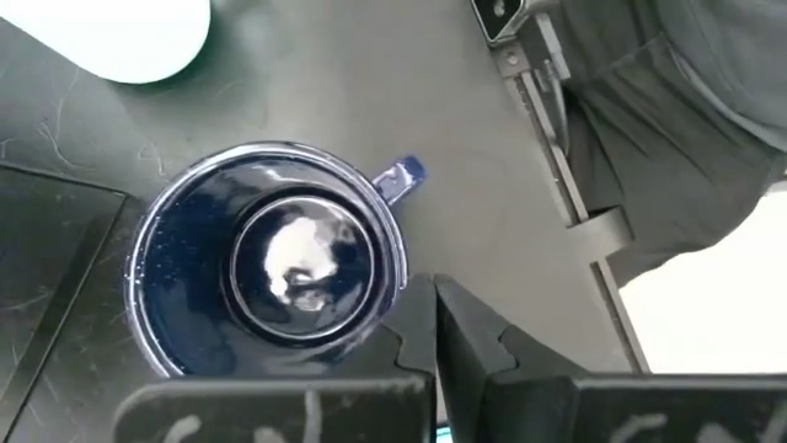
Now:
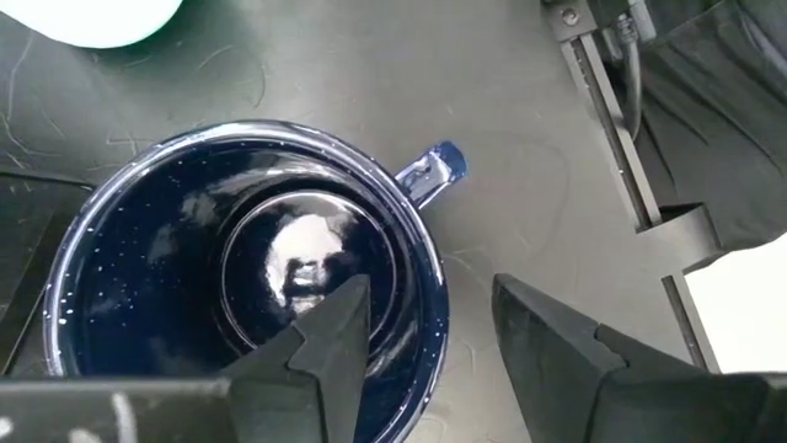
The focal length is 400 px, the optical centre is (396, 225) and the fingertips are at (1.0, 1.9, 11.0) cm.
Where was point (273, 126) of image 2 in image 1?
[279, 145]
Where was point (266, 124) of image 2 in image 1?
[274, 144]
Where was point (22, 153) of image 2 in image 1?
[67, 167]
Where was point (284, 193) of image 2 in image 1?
[283, 198]
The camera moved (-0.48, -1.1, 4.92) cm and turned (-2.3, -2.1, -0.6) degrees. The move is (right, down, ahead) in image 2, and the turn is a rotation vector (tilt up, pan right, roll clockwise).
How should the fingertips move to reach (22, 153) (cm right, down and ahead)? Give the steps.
In image 1: (67, 167)
Lens distortion: small
Without the rotation = (67, 167) rotated by (2.3, 2.1, 0.6) degrees = (89, 149)
Parallax in x = 89 - 22 = 67 px
Pixels from centre = 89 - 396 = -307 px
Depth = (focal length * move right - pixels from centre * move ahead) / parallax = (400 * (-0.48) - (-307) * 4.92) / 67 = (-192 - (-1510.44)) / 67 = 1318.44 / 67 = 19.7 cm
Right of the camera ~ -18.7 cm
Down from the camera ~ -3.6 cm
From the fingertips = (right, down, depth) - fingertips = (-18.7, -3.6, 19.7) - (1.0, 1.9, 11.0) = (-19.7, -5.5, 8.7) cm
Between the fingers? no
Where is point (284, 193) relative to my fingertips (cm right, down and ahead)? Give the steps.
In image 1: (283, 198)
Lens distortion: small, but the parallax is too slight for a reliable depth
Estimated depth ~ 16.6 cm
Right of the camera = (x - centre x) * depth / focal length = (284 - 396) * 16.6 / 400 = -4.6 cm
Down from the camera = (y - centre y) * depth / focal length = (193 - 225) * 16.6 / 400 = -1.3 cm
From the fingertips = (right, down, depth) - fingertips = (-4.6, -1.3, 16.6) - (1.0, 1.9, 11.0) = (-5.6, -3.2, 5.6) cm
Between the fingers? no
